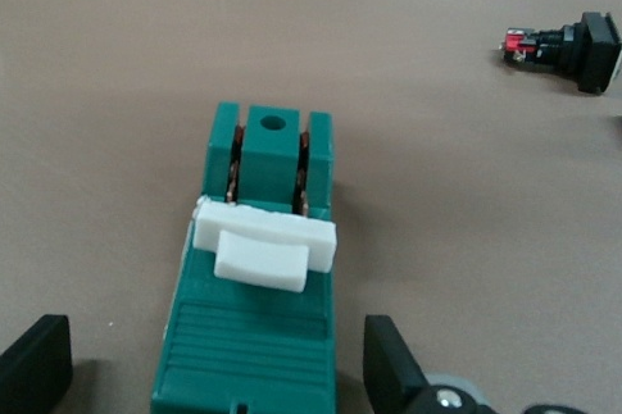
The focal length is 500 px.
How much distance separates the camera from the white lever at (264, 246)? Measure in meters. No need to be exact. roughly 0.13 m
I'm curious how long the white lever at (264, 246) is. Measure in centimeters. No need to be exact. roughly 4 cm
